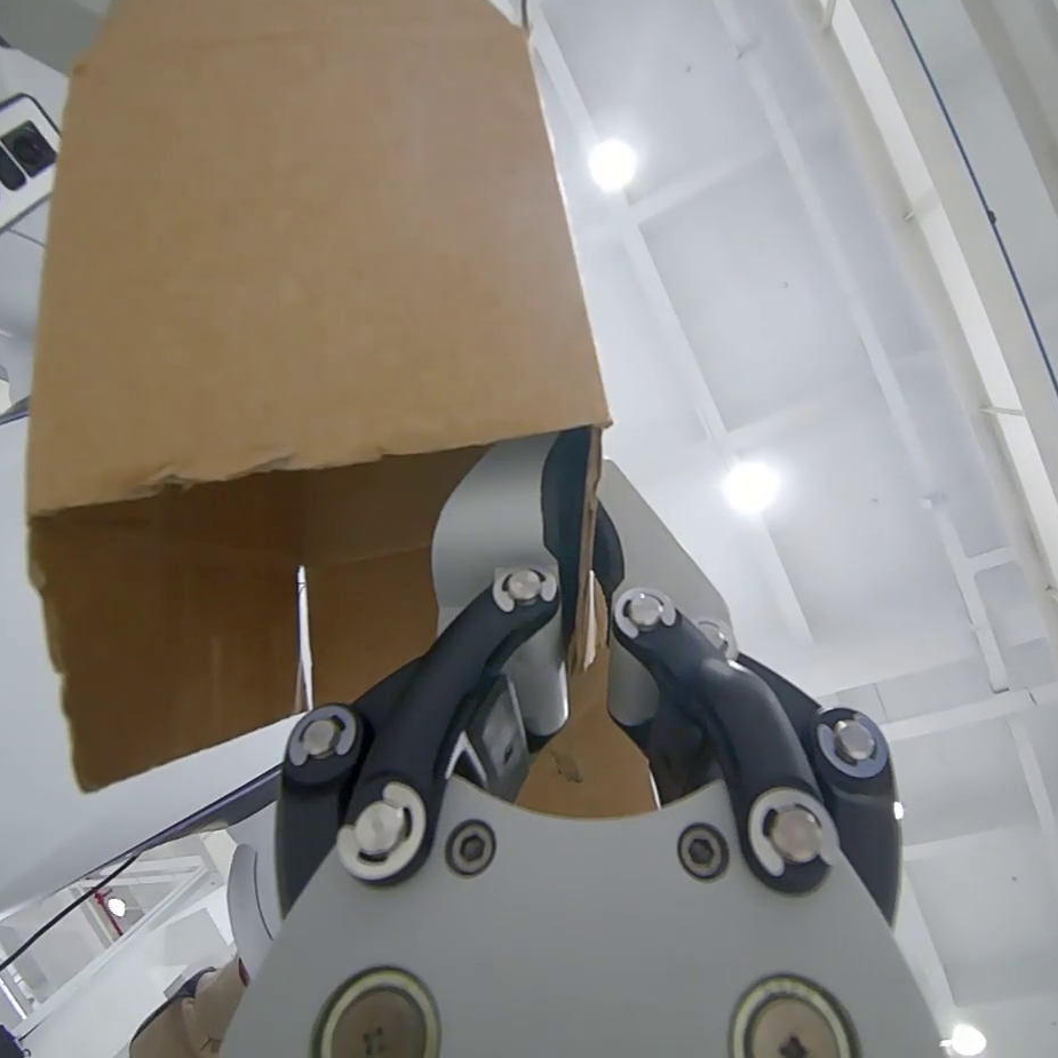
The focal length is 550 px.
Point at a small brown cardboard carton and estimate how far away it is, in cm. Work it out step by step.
Location: (310, 271)
Opposite edges: (36, 363), (571, 246)
Apparent span = √((571 - 36)² + (363 - 246)²) = 548 px
Real span ≈ 9.7 cm
Distance = focal length × real span / apparent span = 550 × 9.7 / 548 = 9.7 cm
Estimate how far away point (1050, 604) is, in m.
4.333
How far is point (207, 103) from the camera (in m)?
0.105
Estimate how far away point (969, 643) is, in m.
4.575
